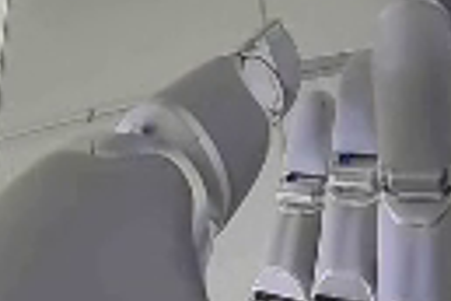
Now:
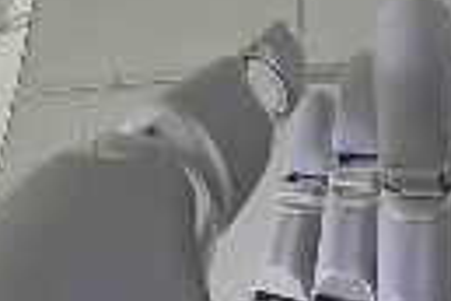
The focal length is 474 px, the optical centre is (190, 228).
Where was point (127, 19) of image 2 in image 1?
[96, 52]
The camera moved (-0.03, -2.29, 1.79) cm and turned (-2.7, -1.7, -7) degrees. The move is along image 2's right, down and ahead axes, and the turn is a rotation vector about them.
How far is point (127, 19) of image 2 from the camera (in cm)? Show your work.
Match in image 1: (96, 52)
Lens distortion: too large to triangulate
Estimated depth ≈ 133.0 cm
